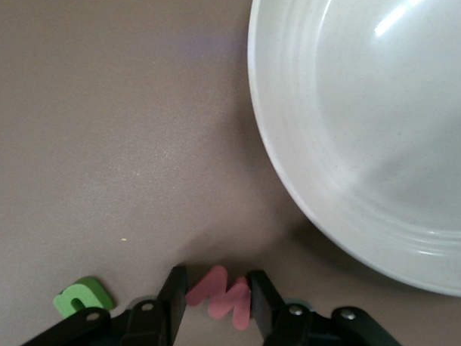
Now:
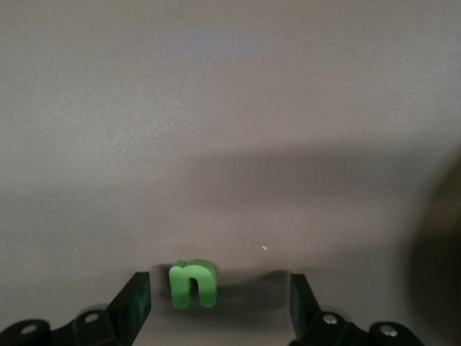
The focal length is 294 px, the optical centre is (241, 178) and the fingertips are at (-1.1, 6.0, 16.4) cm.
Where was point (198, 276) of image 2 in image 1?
[79, 295]
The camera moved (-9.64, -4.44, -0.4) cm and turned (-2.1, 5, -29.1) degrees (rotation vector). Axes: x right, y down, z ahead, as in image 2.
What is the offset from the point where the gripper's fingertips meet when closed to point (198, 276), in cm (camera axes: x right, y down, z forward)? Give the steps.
Same point in image 1: (79, 295)
Lens distortion: small
Corrected for the turn = (79, 295) rotated by (2.1, -5, 29.1) degrees = (10, 185)
Disparity in x = 10 − 198 = -188 px
Pixels from centre = 10 − 241 = -231 px
Depth = (focal length × move right − pixels from centre × move ahead) / disparity = (294 × (-9.64) − (-231) × (-0.4)) / (-188) = (-2834.16 − 92.4) / (-188) = -2926.56 / (-188) = 15.6 cm
Right of the camera = (x − centre x) × depth / focal length = (198 − 241) × 15.6 / 294 = -2.3 cm
Down from the camera = (y − centre y) × depth / focal length = (276 − 178) × 15.6 / 294 = 5.2 cm
Offset = (right, down, depth) − fingertips = (-2.3, 5.2, 15.6) − (-1.1, 6.0, 16.4) = (-1.2, -0.8, -0.8) cm
Would closing now pinch that exact spot? yes
